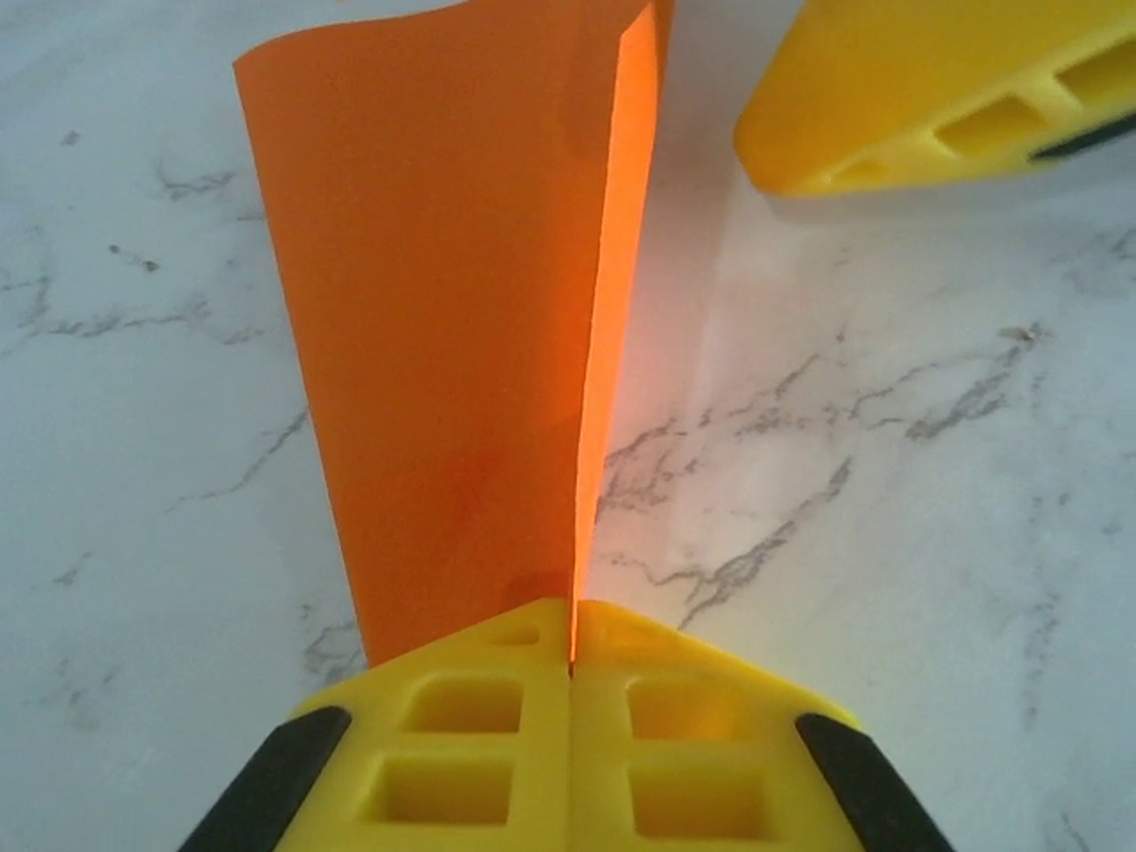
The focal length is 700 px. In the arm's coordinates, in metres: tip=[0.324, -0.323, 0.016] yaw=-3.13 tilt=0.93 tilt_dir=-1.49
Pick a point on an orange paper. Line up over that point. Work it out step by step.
Orange paper: at (451, 155)
Spot straight below the gripper: (576, 643)
Offset right in the image ≈ -0.023 m
Offset up in the image ≈ 0.087 m
Image right, in the arm's axes = (cos(yaw), sin(yaw)) = (cos(-3.13), sin(-3.13)) = (-1.000, -0.012)
Image up, in the arm's axes = (-sin(yaw), cos(yaw)) = (0.012, -1.000)
Move = offset right · image right + offset up · image up = -0.023 · (-1.000, -0.012) + 0.087 · (0.012, -1.000) = (0.024, -0.087) m
Goal = tip + move = (0.324, -0.323) + (0.024, -0.087) = (0.348, -0.410) m
Length of the move = √(0.024² + (-0.087)²) = 0.090 m
Lined up to begin with (within 0.02 m)? 0.090 ≥ 0.02, so no
